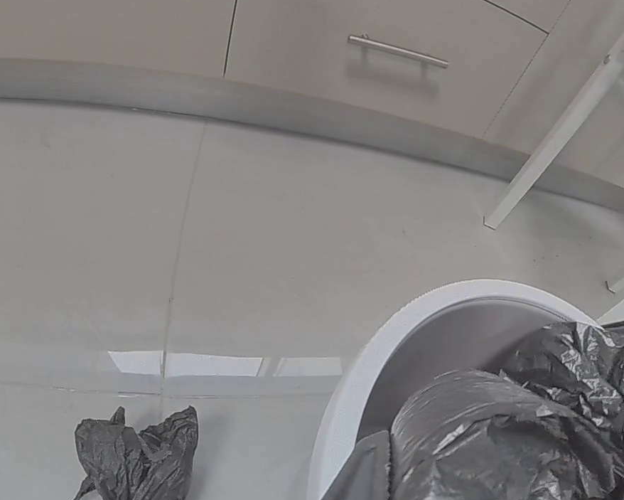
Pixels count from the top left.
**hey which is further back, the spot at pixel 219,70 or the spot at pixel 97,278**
The farther one is the spot at pixel 219,70.

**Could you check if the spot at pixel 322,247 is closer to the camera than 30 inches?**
yes

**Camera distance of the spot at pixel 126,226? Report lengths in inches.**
Somewhere near 18 inches.

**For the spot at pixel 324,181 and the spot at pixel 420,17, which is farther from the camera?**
The spot at pixel 324,181.

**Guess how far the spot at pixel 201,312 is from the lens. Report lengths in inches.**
16 inches.

